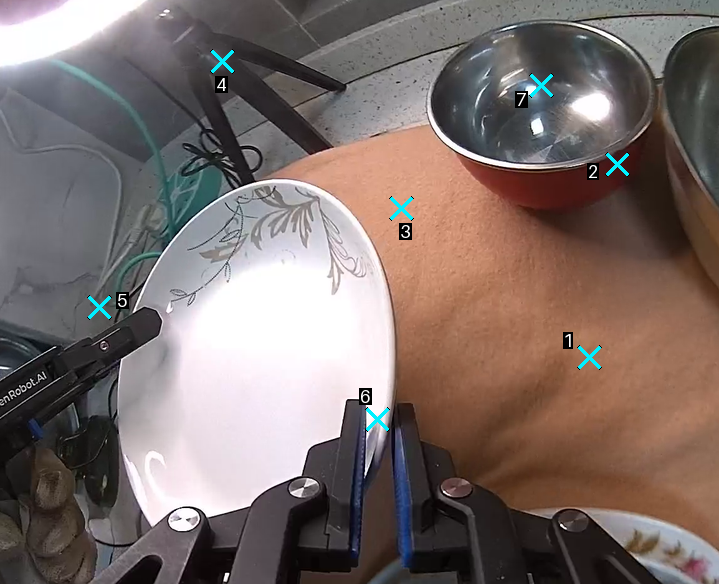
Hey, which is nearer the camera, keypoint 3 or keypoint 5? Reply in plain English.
Between keypoint 5 and keypoint 3, the nearer to the camera turns out to be keypoint 3.
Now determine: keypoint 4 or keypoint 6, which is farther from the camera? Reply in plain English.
Of keypoint 4 and keypoint 6, the one sitting further away is keypoint 4.
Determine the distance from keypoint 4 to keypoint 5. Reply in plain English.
The actual distance between keypoint 4 and keypoint 5 is close to 38.1 cm.
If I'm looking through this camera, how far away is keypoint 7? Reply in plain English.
From the viewpoint of this photo, keypoint 7 is 17.1 cm away.
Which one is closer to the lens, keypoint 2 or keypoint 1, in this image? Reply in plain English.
Of keypoint 2 and keypoint 1, nearest the camera position is keypoint 2.
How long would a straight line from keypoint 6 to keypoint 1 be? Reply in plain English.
The actual distance between keypoint 6 and keypoint 1 is close to 10.1 cm.
